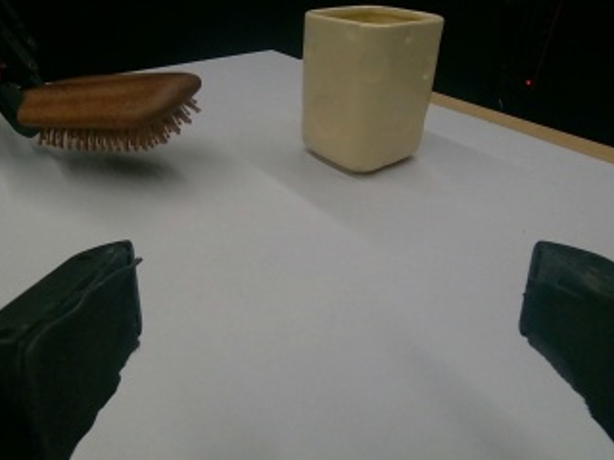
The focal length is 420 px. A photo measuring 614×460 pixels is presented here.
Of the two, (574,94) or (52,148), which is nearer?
(52,148)

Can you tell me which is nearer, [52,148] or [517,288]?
[517,288]

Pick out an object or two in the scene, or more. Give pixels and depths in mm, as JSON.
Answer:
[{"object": "cream cup", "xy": [373, 87], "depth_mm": 287}, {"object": "raised hairbrush", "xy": [104, 102], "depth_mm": 279}]

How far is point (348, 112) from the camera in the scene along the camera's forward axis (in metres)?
0.30

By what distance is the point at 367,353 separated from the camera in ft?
0.62

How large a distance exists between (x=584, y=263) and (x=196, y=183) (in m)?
0.28

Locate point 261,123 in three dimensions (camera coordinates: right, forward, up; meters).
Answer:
(-0.045, 0.417, 0.107)

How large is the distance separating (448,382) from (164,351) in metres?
0.13

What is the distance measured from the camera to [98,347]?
0.07m

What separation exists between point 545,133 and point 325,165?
27.1 cm

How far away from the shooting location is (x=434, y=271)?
239 millimetres

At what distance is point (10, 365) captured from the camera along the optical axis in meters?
0.05

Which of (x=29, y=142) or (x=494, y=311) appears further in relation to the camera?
(x=29, y=142)

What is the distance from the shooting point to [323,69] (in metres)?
0.31

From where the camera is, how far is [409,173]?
338 millimetres

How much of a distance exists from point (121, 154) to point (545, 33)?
195.6 cm

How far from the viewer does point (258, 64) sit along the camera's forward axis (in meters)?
0.60

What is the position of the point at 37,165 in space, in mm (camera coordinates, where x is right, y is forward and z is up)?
(-219, 330, 52)
